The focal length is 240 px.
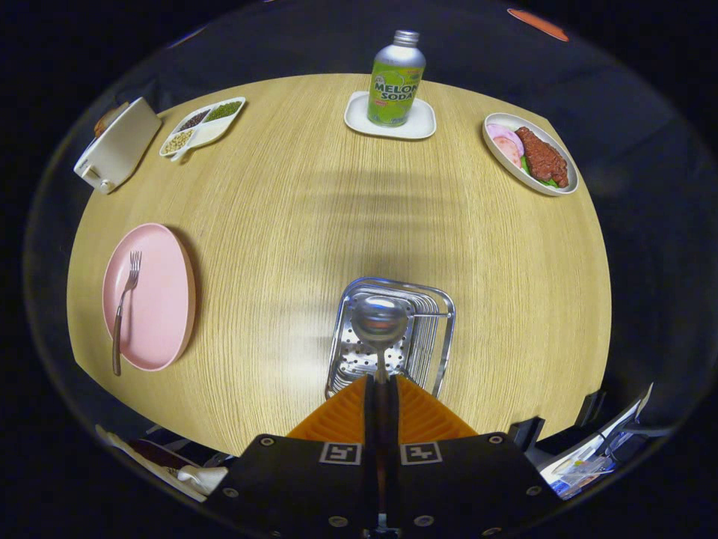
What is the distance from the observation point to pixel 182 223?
0.265 meters

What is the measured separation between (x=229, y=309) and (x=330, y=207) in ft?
0.579

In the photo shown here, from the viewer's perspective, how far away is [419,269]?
0.262 meters

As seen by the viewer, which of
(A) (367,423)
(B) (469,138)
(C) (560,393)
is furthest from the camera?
(B) (469,138)

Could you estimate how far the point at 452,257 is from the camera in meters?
0.265

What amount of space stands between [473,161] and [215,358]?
1.480 feet

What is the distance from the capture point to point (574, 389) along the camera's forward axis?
0.217 meters

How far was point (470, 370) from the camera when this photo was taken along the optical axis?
0.757 ft

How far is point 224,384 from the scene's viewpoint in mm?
220

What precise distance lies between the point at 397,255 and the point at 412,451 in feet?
0.747

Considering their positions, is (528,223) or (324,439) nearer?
(324,439)

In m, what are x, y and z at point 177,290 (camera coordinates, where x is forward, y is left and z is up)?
(0.238, 0.223, -0.026)

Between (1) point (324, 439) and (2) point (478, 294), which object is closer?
(1) point (324, 439)

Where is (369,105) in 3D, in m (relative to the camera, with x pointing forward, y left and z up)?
(0.271, -0.008, 0.265)

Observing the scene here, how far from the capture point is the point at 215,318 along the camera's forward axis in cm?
24.0

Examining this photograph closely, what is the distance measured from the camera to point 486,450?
5.0cm

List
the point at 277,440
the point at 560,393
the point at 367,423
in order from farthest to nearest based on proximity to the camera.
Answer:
the point at 560,393
the point at 367,423
the point at 277,440

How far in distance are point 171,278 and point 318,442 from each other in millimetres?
290

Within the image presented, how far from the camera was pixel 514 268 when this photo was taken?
26.2 centimetres

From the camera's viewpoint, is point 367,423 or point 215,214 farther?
point 215,214

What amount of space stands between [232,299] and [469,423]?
32.0 cm

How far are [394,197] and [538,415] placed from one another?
397 mm

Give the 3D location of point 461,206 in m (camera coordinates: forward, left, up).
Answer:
(0.282, -0.128, 0.092)
